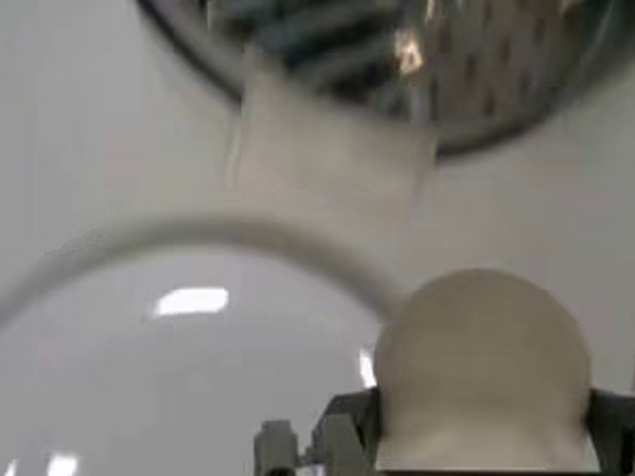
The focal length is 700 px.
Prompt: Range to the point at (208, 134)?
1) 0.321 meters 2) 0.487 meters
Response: 2

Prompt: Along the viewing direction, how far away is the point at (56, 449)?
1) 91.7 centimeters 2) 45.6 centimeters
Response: 2

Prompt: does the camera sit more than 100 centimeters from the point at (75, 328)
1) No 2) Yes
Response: 1

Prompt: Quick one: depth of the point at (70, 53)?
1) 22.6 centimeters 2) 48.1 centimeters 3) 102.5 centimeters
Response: 2

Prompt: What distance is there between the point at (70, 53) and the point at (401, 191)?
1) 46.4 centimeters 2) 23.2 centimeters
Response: 2

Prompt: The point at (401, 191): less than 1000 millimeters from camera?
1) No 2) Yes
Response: 2

